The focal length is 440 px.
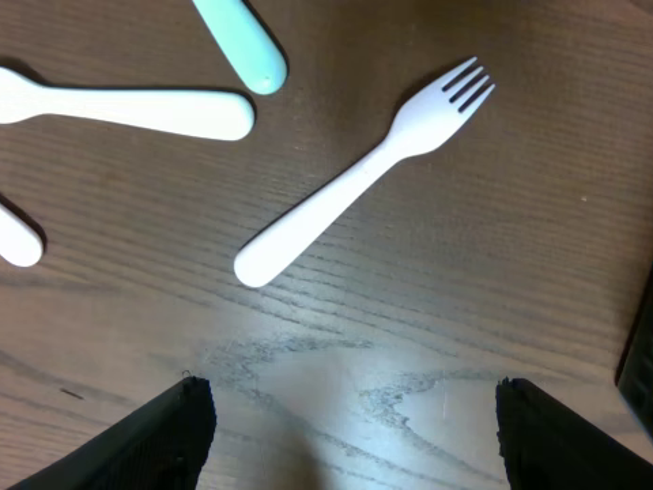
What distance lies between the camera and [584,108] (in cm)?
20.6

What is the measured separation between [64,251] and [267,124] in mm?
131

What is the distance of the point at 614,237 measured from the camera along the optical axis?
0.219 m

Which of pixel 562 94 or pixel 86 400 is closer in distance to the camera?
pixel 562 94

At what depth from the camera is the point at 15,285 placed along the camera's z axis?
25.2 centimetres

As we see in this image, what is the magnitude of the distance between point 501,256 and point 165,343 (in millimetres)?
190

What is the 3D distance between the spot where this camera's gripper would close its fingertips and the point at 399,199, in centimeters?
14.4

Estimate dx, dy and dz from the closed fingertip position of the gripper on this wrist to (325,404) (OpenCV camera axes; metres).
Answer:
(-0.004, 0.058, 0.159)

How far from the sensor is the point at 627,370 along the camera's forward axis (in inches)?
8.87

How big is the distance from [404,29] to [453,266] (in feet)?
0.389

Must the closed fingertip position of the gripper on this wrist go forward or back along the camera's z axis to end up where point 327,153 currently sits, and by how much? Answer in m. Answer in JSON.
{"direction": "forward", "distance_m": 0.126}

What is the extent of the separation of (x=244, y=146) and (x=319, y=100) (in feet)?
0.144

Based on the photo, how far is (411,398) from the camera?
248 mm

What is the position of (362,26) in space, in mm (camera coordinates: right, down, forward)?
(17, -103, 206)

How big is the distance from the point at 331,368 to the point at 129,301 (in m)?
0.117

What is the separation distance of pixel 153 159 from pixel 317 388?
0.498 feet

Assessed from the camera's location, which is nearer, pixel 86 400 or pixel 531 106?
pixel 531 106

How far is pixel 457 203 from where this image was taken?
222 mm

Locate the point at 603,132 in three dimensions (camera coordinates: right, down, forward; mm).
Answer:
(135, -55, 208)

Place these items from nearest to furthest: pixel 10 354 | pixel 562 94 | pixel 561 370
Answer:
pixel 562 94, pixel 561 370, pixel 10 354

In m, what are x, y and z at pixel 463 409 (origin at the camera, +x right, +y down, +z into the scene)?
(0.078, 0.094, 0.248)

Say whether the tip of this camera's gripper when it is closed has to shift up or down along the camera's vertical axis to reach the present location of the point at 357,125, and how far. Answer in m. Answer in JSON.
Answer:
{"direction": "up", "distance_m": 0.092}

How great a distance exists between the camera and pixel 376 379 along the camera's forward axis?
248 mm

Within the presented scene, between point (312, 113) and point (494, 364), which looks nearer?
point (312, 113)

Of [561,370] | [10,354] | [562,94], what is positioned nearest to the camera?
[562,94]

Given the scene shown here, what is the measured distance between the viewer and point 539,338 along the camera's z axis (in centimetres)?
23.4

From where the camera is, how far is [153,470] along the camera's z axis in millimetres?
77
